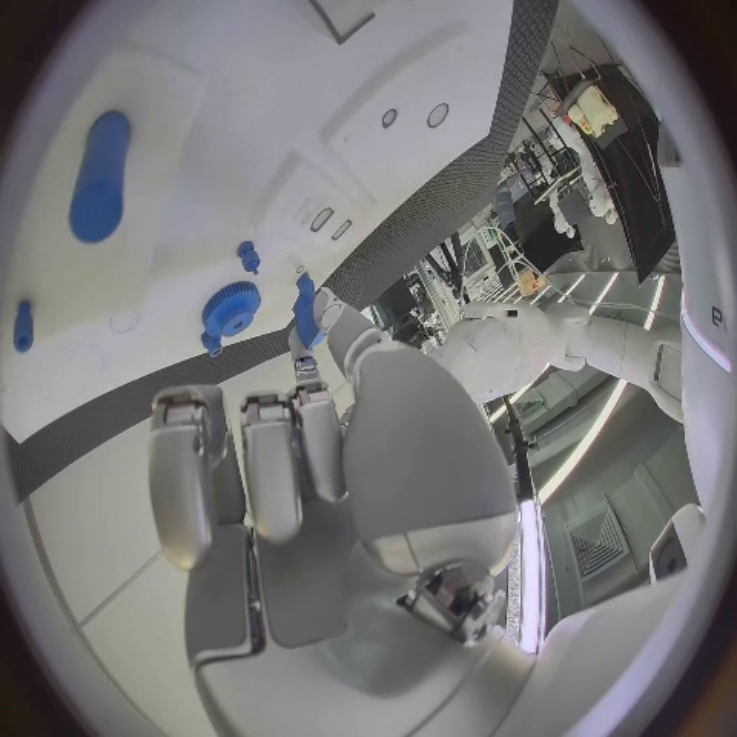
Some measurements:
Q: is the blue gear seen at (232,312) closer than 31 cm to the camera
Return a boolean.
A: True
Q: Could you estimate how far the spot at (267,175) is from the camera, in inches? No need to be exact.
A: It's about 4 in away.
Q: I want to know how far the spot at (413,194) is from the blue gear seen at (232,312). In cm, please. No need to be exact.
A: I get 24 cm.
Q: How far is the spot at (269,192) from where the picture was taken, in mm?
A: Roughly 110 mm.
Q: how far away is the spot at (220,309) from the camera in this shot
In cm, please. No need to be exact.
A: 16 cm, roughly.
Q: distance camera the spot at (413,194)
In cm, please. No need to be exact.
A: 23 cm from the camera.
